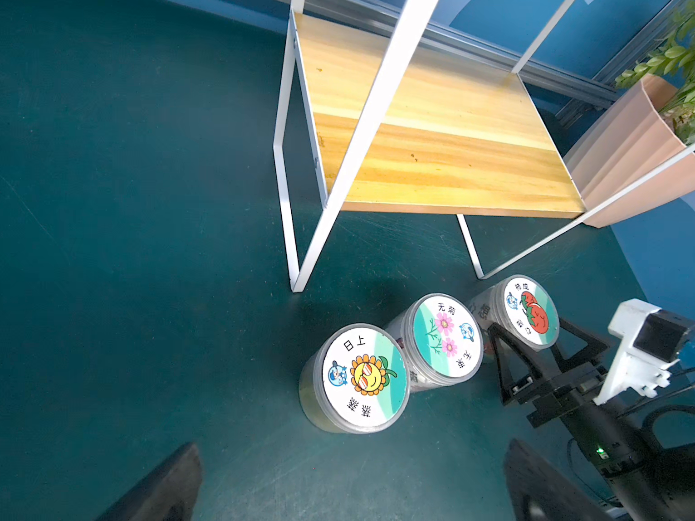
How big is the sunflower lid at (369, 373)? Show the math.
Actual span ≈ 7.1 cm
Edges: (324, 391), (403, 361)
Apparent span = √((403 − 324)² + (391 − 361)²) = 85 px
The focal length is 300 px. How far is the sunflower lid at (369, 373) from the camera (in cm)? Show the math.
Depth = focal length × actual span / apparent span = 300 × 7.1 / 85 = 25.1 cm
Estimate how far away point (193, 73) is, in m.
0.401
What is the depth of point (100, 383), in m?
0.252
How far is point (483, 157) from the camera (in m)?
0.285
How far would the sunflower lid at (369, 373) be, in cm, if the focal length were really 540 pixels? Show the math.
Depth = focal length × actual span / apparent span = 540 × 7.1 / 85 = 45.1 cm
